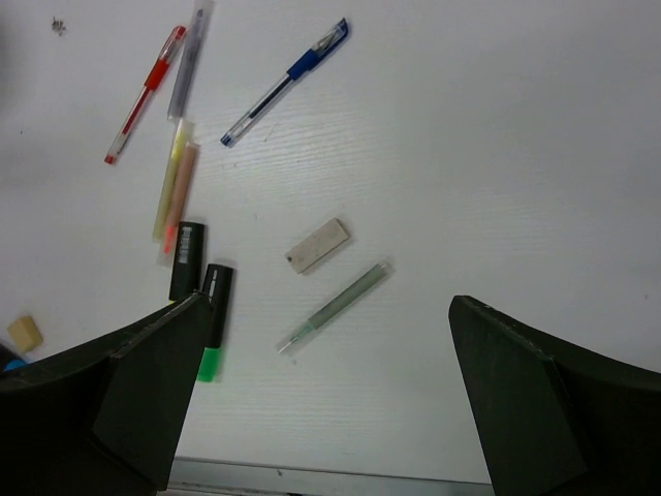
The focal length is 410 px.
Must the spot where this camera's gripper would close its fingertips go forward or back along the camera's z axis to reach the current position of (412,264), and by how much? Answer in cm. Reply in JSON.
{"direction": "forward", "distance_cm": 17.5}

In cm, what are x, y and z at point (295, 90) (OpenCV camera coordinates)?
(-2.7, -13.5, 35.1)

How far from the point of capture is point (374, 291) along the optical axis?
1.090 feet

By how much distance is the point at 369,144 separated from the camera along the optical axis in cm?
33.4

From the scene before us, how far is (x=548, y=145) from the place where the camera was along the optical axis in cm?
29.9

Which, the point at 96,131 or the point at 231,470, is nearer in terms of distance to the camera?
the point at 231,470

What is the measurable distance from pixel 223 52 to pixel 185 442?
1.191 feet

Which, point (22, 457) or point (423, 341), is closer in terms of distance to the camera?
point (22, 457)

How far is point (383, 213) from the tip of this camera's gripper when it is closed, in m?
0.19

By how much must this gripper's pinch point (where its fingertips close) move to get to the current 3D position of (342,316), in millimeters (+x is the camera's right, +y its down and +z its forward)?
(13, 38, 190)

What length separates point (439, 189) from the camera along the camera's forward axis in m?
0.32

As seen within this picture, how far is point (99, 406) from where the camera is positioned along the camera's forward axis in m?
0.08

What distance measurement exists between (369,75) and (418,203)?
0.371 ft

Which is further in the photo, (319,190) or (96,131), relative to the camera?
(96,131)

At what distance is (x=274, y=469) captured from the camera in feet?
1.22

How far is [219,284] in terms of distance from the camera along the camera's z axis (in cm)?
35.7

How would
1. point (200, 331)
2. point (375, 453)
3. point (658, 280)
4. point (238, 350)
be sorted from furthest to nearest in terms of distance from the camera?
point (238, 350) → point (375, 453) → point (658, 280) → point (200, 331)

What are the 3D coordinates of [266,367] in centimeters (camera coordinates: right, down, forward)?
(-5.2, 10.6, 35.7)

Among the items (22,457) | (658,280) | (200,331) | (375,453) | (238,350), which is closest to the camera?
(22,457)

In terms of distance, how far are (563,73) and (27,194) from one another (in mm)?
516

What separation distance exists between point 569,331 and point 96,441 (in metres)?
0.31

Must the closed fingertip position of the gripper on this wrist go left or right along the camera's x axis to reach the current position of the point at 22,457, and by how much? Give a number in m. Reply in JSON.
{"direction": "left", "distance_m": 0.047}

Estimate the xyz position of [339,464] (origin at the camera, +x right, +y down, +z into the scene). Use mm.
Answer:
(11, 184, 340)

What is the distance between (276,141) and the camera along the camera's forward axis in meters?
0.35

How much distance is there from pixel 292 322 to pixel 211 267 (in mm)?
88

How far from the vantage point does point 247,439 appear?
1.186ft

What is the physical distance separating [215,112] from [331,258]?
0.17m
